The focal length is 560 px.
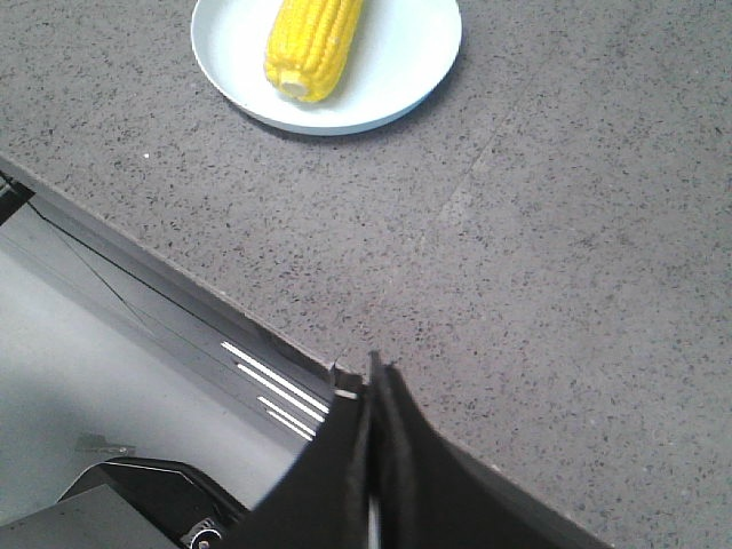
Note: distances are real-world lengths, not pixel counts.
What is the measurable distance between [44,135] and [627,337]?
0.37 meters

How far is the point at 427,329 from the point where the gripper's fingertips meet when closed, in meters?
0.20

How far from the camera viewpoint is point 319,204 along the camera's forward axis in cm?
34.6

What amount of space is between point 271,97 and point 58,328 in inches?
45.27

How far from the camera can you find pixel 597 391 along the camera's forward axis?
0.976ft

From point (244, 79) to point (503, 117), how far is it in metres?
0.18

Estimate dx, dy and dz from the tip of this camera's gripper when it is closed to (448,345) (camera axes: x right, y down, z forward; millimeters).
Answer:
(44, 14, 190)

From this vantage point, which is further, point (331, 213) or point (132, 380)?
point (132, 380)

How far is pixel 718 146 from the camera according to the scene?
1.221 feet

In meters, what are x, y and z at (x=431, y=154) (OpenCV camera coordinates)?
(0.045, -0.069, 0.365)

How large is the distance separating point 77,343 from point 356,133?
115.1cm

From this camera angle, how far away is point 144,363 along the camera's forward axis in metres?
1.27

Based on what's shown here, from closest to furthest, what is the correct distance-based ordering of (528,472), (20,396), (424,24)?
1. (528,472)
2. (424,24)
3. (20,396)

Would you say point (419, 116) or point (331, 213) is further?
point (419, 116)

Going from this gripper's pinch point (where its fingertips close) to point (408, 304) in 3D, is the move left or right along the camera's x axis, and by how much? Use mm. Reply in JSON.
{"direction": "right", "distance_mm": 23}

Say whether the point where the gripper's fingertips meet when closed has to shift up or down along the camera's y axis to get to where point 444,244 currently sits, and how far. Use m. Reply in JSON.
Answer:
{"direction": "up", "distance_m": 0.042}

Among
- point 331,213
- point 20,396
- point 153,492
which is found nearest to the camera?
point 331,213

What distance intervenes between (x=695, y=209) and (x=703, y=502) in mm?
171

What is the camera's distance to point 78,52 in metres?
0.40

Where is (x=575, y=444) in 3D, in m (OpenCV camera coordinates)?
(0.107, 0.092, 0.285)

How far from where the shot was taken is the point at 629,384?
30.0cm

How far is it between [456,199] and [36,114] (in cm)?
27.9

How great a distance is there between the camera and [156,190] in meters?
0.35

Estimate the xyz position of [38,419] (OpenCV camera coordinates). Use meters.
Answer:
(-0.690, 0.336, 1.210)

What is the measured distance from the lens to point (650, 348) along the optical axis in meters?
0.31

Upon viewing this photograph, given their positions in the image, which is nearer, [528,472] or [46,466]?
[528,472]

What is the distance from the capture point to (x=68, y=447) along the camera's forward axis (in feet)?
3.89
